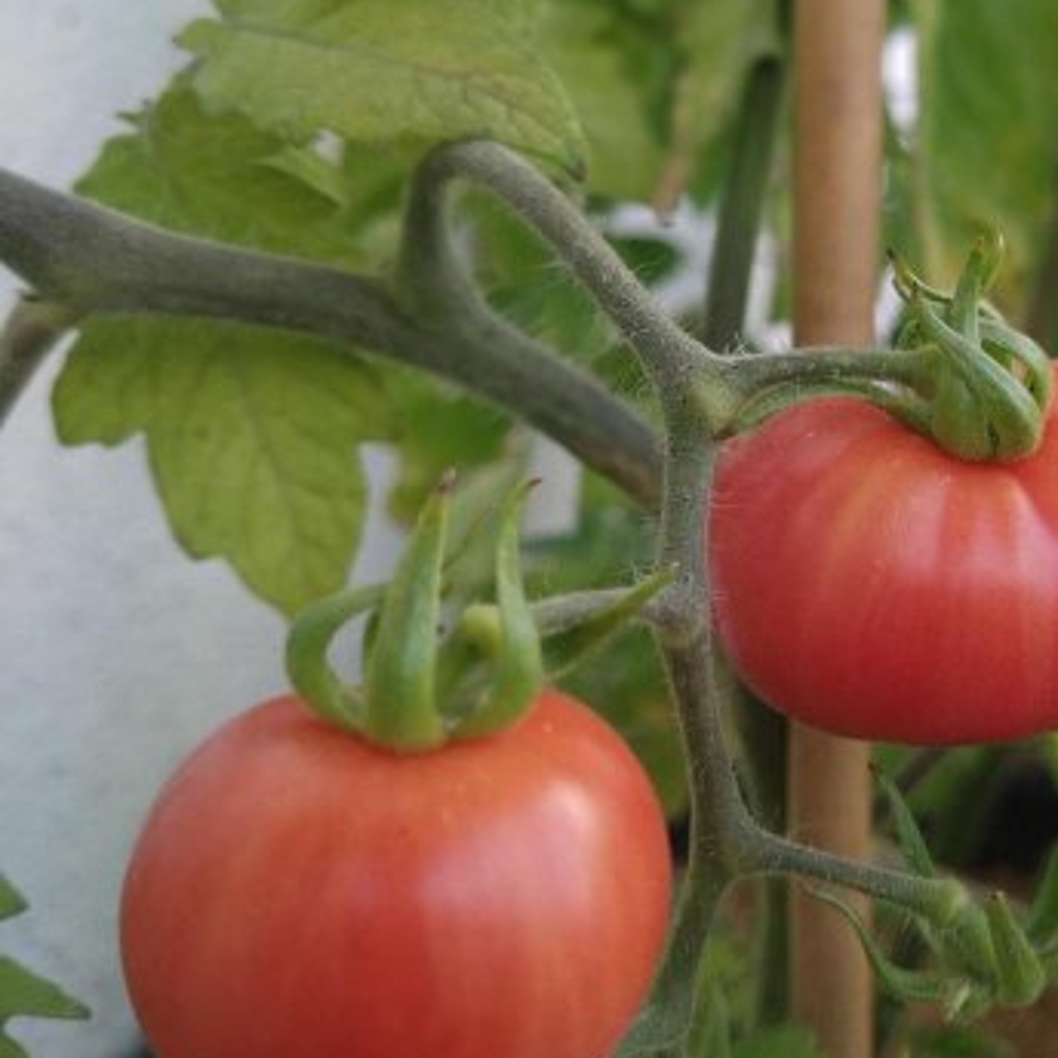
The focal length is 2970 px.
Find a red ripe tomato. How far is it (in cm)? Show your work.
Position in the image: (392, 927)
Endpoints: (127, 976), (668, 871)
Apparent size = √((668 − 127)² + (976 − 871)²) = 551 px
Physical size ≈ 5.8 cm
Depth = focal length × physical size / apparent size = 2970 × 5.8 / 551 = 31.3 cm
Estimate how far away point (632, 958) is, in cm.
32.2
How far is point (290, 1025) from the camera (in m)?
0.309
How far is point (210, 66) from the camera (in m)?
0.395
